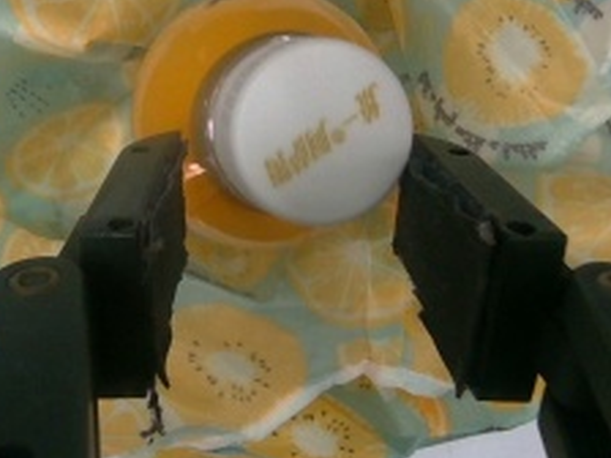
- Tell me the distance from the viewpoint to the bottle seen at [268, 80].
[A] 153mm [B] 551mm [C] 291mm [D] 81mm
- D
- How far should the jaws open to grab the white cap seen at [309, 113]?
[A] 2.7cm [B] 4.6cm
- A
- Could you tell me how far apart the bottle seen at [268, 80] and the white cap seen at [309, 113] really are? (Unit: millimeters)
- 10mm
